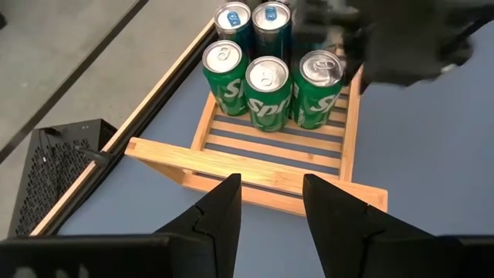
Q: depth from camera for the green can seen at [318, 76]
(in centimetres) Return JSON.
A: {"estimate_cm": 31}
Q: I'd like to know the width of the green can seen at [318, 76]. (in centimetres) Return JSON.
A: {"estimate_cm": 6}
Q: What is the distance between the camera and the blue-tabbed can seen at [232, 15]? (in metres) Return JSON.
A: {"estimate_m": 0.35}
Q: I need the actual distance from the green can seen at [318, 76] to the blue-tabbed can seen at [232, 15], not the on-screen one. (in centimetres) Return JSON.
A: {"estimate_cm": 15}
